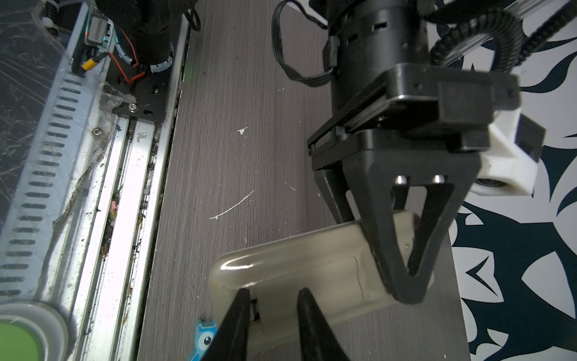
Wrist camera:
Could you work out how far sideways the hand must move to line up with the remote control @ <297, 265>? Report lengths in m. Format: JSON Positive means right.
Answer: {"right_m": 0.012}
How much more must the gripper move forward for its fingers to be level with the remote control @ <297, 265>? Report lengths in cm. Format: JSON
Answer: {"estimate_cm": 1.2}
